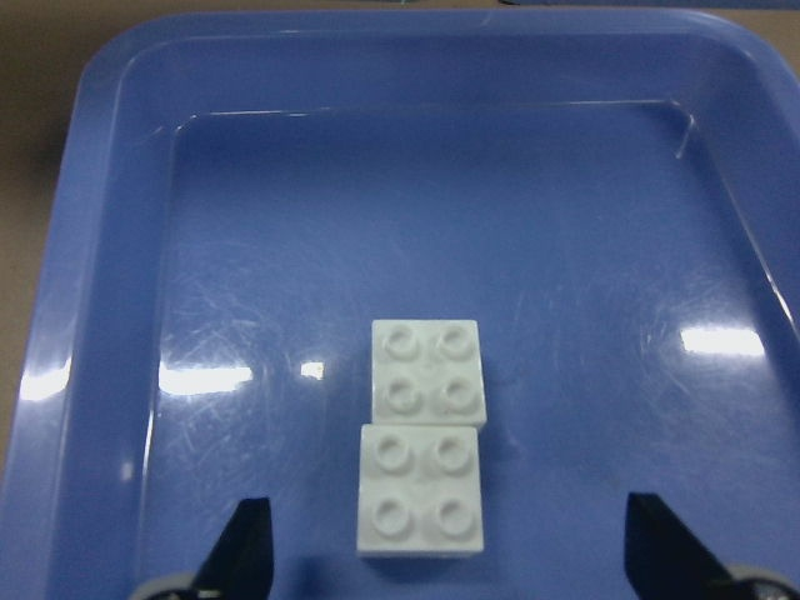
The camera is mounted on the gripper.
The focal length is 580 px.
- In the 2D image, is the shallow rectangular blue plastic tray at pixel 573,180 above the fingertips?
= yes
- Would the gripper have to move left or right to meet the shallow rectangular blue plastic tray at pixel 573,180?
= right
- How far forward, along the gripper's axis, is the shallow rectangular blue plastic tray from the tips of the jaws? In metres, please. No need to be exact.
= 0.08
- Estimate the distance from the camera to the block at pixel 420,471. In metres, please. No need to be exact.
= 0.15
